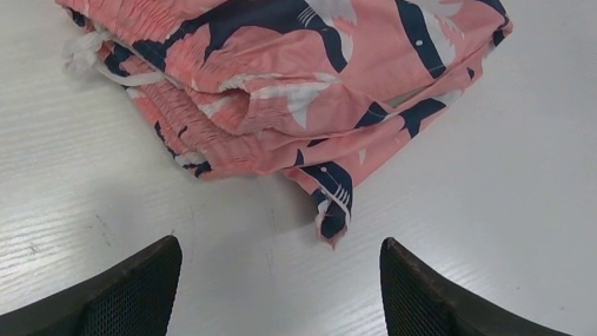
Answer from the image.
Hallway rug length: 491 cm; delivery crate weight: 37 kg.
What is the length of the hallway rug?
491 cm.
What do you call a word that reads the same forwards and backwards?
A word that reads the same in both directions is called a palindrome.
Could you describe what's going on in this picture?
A crumpled pink cloth with dark blue and pale shapes lies on a plain, light greyish surface. Two dark gripper fingers reach in from the bottom corners, and nothing is held between them.
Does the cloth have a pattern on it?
Yes, it does.
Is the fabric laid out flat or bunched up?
It is bunched up, with loose folds and creases.
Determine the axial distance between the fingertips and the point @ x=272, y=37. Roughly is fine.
17cm.
